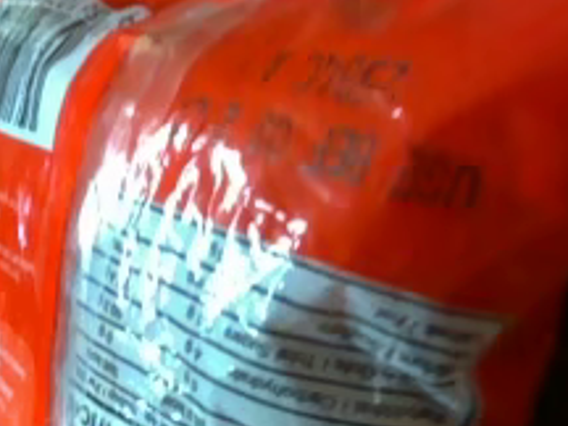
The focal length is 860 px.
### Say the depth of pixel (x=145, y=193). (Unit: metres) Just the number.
0.077

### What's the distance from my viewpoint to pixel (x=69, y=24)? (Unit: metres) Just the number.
0.100

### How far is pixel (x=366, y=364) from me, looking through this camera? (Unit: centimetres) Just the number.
6.7

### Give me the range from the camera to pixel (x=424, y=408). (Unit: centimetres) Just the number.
6.8

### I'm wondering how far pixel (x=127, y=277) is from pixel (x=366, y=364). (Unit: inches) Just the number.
1.0

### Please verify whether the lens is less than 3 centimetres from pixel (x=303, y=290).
Nope

